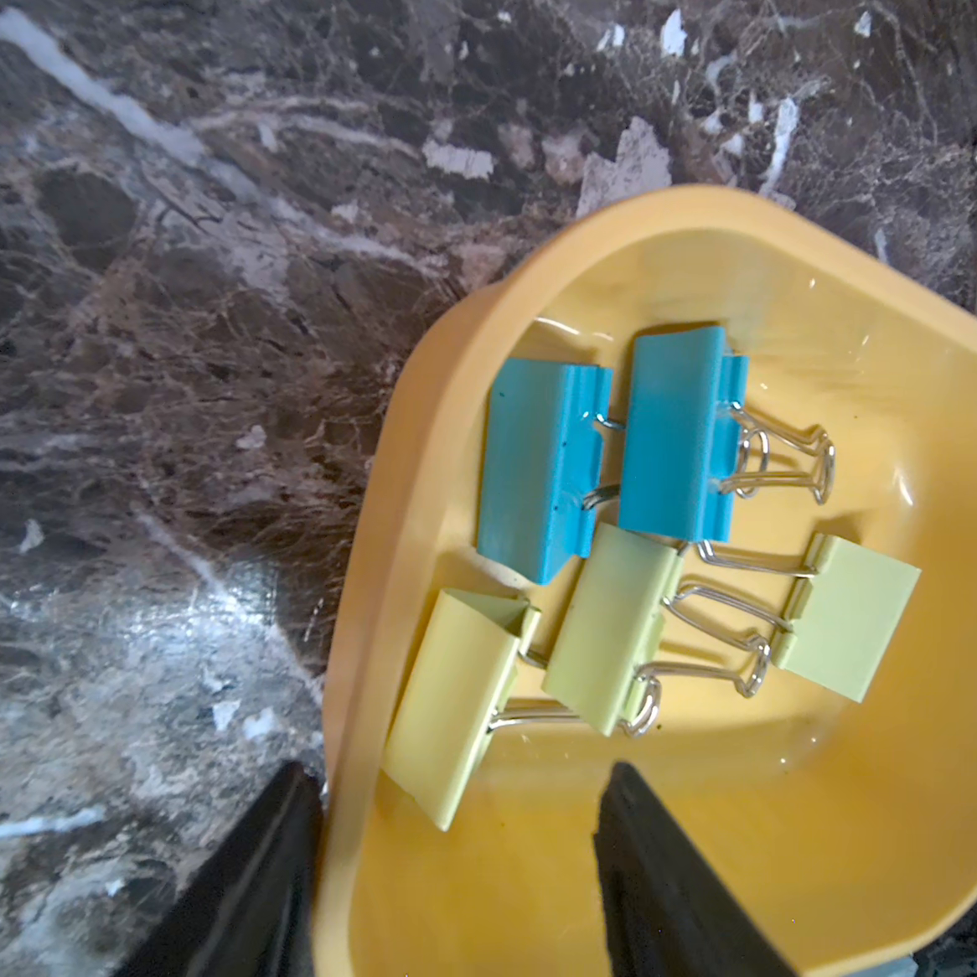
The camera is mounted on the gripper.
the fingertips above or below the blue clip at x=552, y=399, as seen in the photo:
below
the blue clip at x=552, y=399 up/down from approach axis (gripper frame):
4 centimeters up
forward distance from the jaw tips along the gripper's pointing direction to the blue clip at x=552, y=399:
7 centimeters
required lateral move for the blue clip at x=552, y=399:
right
